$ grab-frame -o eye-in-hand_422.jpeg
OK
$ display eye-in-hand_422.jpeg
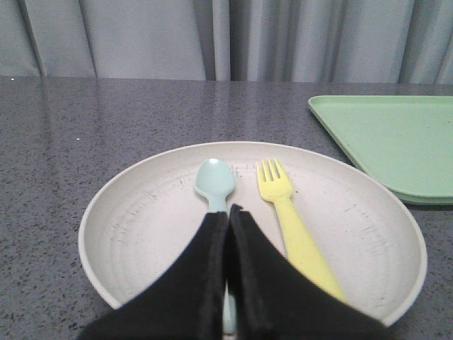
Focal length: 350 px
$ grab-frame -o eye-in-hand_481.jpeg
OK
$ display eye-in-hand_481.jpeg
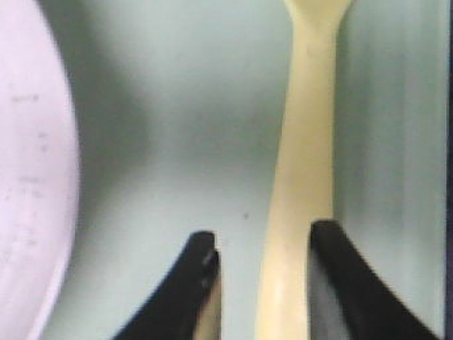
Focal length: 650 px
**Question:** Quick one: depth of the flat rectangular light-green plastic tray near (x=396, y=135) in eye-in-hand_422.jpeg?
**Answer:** 39.5 cm

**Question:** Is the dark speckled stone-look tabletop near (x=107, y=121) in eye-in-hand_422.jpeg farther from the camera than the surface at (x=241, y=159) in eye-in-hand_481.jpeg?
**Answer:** yes

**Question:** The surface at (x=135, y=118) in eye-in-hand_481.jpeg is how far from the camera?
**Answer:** 19.1 cm

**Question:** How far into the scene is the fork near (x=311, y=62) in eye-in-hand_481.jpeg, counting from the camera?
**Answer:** 18.1 cm

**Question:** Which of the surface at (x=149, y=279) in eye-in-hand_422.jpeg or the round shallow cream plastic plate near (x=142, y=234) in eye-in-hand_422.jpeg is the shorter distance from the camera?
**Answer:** the surface at (x=149, y=279) in eye-in-hand_422.jpeg

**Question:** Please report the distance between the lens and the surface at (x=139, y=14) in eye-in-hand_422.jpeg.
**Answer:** 57.7 cm

